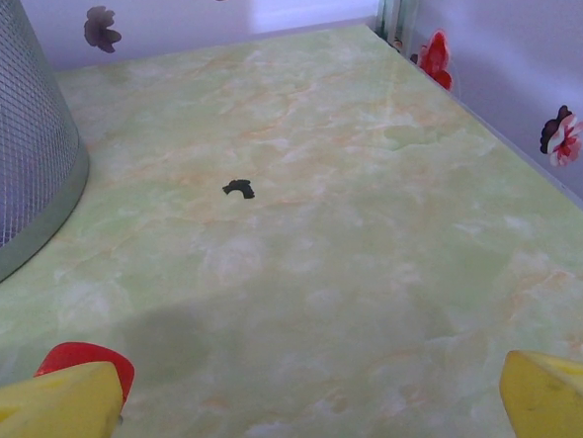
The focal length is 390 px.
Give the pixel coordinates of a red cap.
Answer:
(82, 358)

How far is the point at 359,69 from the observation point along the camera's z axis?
13.85 inches

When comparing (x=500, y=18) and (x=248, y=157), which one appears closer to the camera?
(x=248, y=157)

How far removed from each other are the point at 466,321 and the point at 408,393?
4.6 cm

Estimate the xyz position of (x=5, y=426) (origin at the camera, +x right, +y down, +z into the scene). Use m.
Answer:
(-0.048, 0.035, 0.064)

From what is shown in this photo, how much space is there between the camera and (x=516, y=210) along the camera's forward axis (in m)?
0.224

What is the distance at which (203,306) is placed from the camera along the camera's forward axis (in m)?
0.187

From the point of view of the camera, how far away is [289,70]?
354 mm

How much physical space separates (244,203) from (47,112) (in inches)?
4.55

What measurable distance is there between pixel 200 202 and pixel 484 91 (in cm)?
29.9

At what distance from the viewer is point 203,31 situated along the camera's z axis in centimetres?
40.8

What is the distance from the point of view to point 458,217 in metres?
0.222

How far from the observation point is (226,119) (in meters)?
0.302

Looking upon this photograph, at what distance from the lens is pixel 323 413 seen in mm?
151

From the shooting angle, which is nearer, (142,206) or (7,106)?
(7,106)

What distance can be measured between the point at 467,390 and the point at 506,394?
74 millimetres

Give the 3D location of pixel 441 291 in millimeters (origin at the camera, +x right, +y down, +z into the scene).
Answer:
(74, 36, 188)

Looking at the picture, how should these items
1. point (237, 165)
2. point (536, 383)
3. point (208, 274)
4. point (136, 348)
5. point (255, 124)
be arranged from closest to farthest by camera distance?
point (536, 383), point (136, 348), point (208, 274), point (237, 165), point (255, 124)
